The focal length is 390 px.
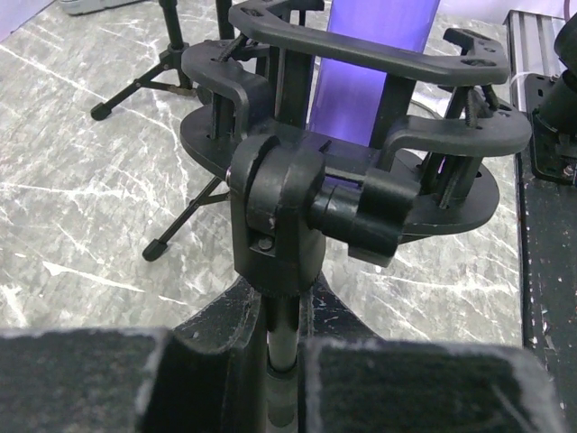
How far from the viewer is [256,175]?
7.6 centimetres

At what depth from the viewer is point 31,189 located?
0.41 metres

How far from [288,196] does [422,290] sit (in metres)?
0.31

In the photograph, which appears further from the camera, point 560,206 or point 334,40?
point 560,206

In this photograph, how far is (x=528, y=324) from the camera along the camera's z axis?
0.34 metres

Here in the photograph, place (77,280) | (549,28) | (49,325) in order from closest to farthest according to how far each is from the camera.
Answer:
1. (49,325)
2. (77,280)
3. (549,28)

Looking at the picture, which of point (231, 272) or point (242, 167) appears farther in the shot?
point (231, 272)

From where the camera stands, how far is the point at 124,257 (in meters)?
0.37

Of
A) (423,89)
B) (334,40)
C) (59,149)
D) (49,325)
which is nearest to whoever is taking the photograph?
(334,40)

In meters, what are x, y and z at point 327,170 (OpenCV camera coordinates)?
(0.009, -0.010, 0.084)

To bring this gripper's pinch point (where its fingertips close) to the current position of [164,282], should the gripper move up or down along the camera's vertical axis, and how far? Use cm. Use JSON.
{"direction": "down", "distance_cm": 4.1}

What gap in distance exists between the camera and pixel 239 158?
0.08m

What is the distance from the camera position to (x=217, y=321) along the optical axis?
0.277ft

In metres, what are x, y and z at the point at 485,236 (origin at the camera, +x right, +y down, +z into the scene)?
(0.202, 0.021, 0.388)

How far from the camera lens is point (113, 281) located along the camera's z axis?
0.35 metres

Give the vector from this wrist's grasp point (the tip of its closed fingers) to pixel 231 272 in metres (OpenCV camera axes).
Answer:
(-0.053, 0.033, 0.212)

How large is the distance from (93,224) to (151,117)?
0.518 feet

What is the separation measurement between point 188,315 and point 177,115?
0.26m

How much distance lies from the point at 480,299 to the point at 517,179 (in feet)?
0.58

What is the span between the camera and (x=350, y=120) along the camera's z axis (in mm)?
117

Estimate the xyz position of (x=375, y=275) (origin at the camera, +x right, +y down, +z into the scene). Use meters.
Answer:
(0.082, 0.055, 0.362)

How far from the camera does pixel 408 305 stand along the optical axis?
34.5cm

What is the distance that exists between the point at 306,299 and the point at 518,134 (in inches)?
2.77

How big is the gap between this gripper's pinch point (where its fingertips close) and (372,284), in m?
0.23

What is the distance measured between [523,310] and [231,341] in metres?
0.36

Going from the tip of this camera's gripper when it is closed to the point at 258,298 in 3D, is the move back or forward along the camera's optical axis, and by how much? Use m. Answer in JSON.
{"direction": "back", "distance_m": 0.050}

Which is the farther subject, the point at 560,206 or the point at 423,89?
the point at 423,89
